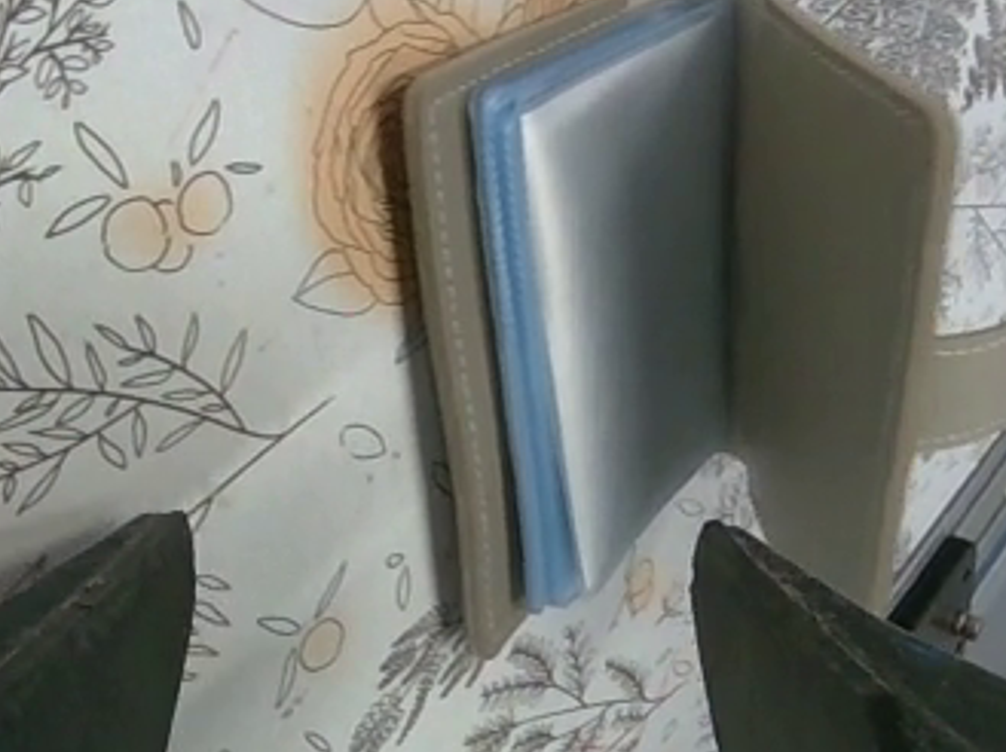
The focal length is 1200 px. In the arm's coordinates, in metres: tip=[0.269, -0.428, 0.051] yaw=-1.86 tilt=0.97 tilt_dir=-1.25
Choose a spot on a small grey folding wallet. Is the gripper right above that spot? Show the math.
Small grey folding wallet: pixel (677, 200)
Where the gripper would land: (256, 472)
Gap right in the picture ≈ 0.085 m
Gap up in the picture ≈ 0.027 m
Picture right, in the arm's axes = (cos(yaw), sin(yaw)) = (cos(-1.86), sin(-1.86)) = (-0.285, -0.958)
Picture up, in the arm's axes = (-sin(yaw), cos(yaw)) = (0.958, -0.285)
Move = gap right × picture right + gap up × picture up = 0.085 × (-0.285, -0.958) + 0.027 × (0.958, -0.285) = (0.002, -0.089) m
Target = tip + move = (0.269, -0.428) + (0.002, -0.089) = (0.271, -0.517) m
Length of the move = √(0.002² + (-0.089)²) = 0.089 m
Lined up (within 0.02 m)? 0.089 ≥ 0.02, so no
